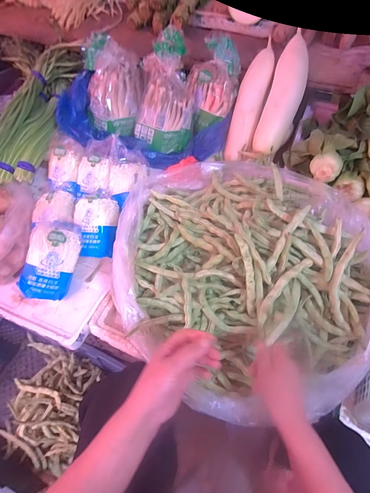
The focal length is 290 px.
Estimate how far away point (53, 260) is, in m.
0.59
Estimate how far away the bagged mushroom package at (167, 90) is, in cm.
77.4
